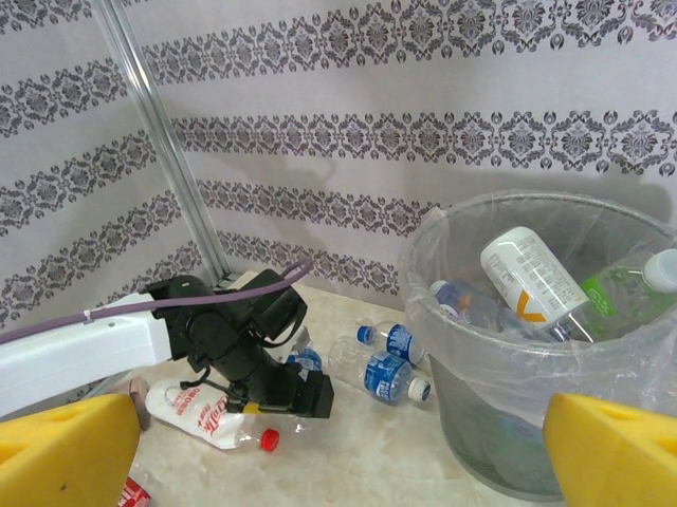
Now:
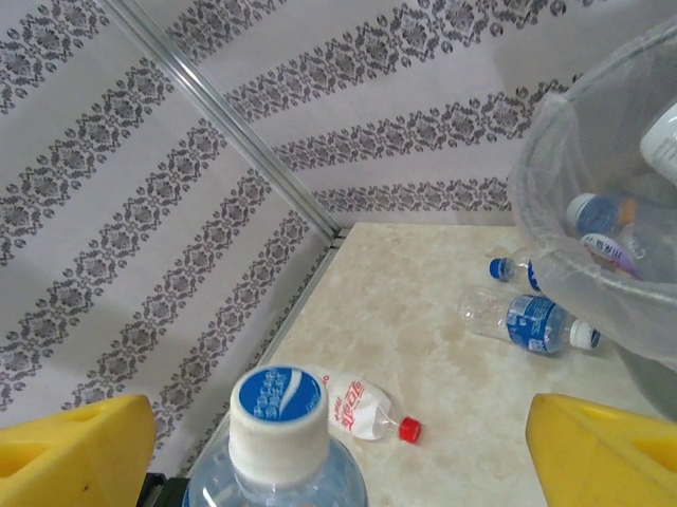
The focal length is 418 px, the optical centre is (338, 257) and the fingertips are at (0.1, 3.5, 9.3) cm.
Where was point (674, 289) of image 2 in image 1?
[484, 334]
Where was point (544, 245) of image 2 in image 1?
[416, 294]
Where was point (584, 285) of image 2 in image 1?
[435, 323]
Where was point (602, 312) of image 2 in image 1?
[443, 346]
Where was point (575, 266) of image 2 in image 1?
[433, 310]
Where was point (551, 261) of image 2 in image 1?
[418, 305]
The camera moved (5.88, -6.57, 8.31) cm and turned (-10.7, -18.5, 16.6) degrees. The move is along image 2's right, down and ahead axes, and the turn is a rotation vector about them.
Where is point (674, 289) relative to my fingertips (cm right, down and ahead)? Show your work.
In image 1: (484, 334)
Lens distortion: small
With the camera's turn undone = (484, 334) rotated by (10.7, 18.5, -16.6) degrees = (666, 187)
Parallax in y = 187 - 289 = -102 px
Pixels from centre = 187 - 257 = -70 px
Depth = (focal length * move down - pixels from centre * move ahead) / parallax = (418 * (-6.57) - (-70) * 8.31) / (-102) = (-2746.26 - (-581.7)) / (-102) = -2164.56 / (-102) = 21.2 cm
Right of the camera: about 17.3 cm
Down from the camera: about 1.7 cm
From the fingertips = (right, down, depth) - fingertips = (17.3, 1.7, 21.2) - (0.1, 3.5, 9.3) = (17.2, -1.8, 11.9) cm
Between the fingers? no
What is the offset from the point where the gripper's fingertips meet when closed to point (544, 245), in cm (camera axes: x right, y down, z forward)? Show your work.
In image 1: (416, 294)
Lens distortion: small
With the camera's turn undone = (416, 294) rotated by (10.7, 18.5, -16.6) degrees = (566, 167)
Parallax in y = 167 - 245 = -78 px
Pixels from centre = 167 - 257 = -90 px
Depth = (focal length * move down - pixels from centre * move ahead) / parallax = (418 * (-6.57) - (-90) * 8.31) / (-78) = (-2746.26 - (-747.9)) / (-78) = -1998.36 / (-78) = 25.6 cm
Right of the camera = (x - centre x) * depth / focal length = (544 - 338) * 25.6 / 418 = 12.6 cm
Down from the camera = (y - centre y) * depth / focal length = (245 - 257) * 25.6 / 418 = -0.7 cm
From the fingertips = (right, down, depth) - fingertips = (12.6, -0.7, 25.6) - (0.1, 3.5, 9.3) = (12.5, -4.2, 16.3) cm
Between the fingers? no
